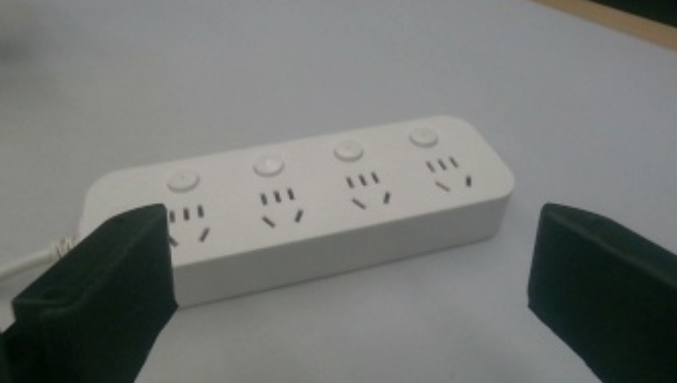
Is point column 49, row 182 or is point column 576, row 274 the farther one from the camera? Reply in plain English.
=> Point column 49, row 182, it's more distant.
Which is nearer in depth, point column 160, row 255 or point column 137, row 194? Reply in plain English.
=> Point column 160, row 255, by the look of it.
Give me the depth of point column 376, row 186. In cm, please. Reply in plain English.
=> 21.4 cm or so.
